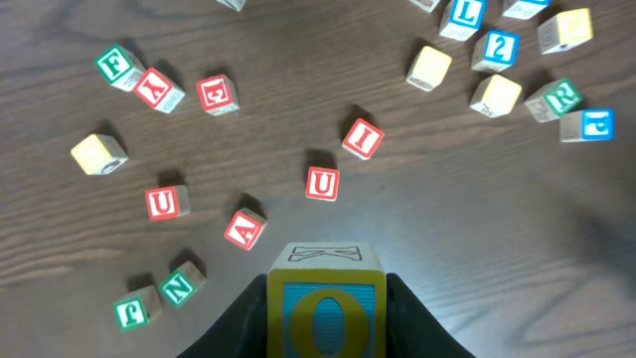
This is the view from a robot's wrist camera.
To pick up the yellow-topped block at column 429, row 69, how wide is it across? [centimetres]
3.2
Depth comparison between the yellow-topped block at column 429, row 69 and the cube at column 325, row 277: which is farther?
yellow-topped block
